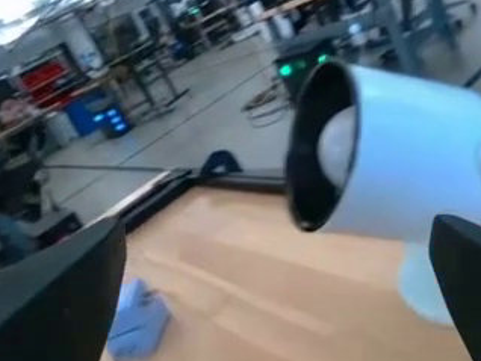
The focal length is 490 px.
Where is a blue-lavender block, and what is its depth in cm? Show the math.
Location: (141, 317)
Edges: (130, 358), (149, 288)
Apparent size = sqrt((149 - 130)^2 + (358 - 288)^2) = 73 px
Real size ≈ 6.6 cm
Depth = focal length * real size / apparent size = 490 * 6.6 / 73 = 44.3 cm
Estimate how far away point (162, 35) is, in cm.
527.2
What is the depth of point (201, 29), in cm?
532.1
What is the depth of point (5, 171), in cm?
56.7
